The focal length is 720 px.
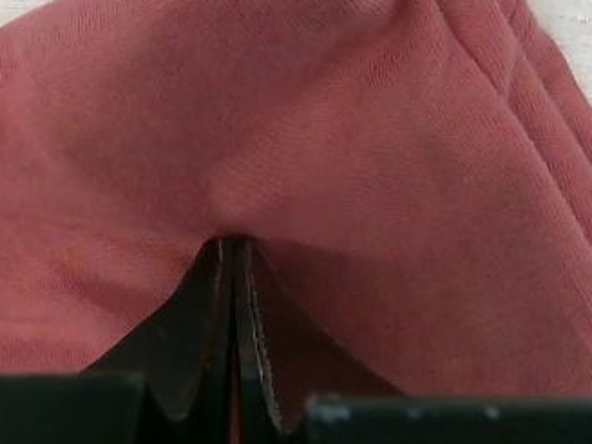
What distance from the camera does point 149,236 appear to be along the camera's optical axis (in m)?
0.149

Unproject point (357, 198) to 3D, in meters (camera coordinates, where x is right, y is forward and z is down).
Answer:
(0.011, 0.136, -0.005)

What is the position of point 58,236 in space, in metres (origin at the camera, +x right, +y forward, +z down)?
(-0.051, 0.150, 0.003)

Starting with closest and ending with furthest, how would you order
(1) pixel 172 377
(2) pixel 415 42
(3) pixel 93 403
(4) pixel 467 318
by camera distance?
(3) pixel 93 403
(1) pixel 172 377
(2) pixel 415 42
(4) pixel 467 318

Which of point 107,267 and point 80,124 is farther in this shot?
point 107,267

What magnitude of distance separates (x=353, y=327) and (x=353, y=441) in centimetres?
12.1

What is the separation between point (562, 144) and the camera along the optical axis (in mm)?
130

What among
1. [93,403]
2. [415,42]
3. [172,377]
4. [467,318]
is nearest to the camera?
[93,403]

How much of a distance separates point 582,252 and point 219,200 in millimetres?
68

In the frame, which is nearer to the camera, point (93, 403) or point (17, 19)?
point (93, 403)

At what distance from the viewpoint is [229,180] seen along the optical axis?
13.8 centimetres

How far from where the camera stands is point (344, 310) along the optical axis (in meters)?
0.152

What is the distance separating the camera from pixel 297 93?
12.6 centimetres

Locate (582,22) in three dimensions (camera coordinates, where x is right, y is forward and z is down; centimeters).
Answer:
(5.3, 13.4, -3.7)

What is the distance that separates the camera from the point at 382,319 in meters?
0.151

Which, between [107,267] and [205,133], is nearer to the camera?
[205,133]

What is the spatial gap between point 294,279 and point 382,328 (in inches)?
0.85

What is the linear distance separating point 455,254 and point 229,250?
43mm

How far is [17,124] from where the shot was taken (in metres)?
0.133

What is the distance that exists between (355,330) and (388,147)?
4.4 centimetres

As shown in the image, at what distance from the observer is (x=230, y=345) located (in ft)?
0.331

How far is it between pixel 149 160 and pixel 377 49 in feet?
0.156

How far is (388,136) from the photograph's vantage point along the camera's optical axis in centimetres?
12.9
